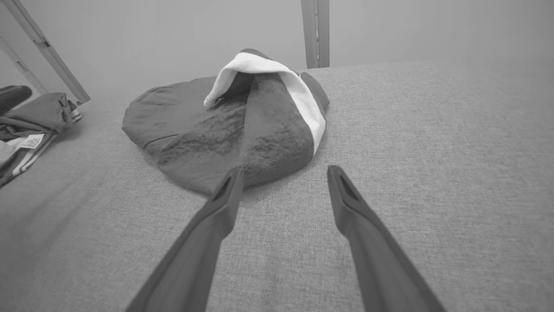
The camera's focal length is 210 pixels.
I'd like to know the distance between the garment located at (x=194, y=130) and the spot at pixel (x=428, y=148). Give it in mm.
220
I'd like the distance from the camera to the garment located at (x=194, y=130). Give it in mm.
211
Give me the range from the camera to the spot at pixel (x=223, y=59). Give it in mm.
717
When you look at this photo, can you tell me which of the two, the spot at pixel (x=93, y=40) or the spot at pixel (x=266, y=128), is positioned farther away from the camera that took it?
spot at pixel (x=93, y=40)
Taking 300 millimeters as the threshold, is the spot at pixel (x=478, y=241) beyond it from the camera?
No
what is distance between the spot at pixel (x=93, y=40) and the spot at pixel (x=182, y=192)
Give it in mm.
907
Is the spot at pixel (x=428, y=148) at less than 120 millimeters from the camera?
No
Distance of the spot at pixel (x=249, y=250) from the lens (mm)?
155
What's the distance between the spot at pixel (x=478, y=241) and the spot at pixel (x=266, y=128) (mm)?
165
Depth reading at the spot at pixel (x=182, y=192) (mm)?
204
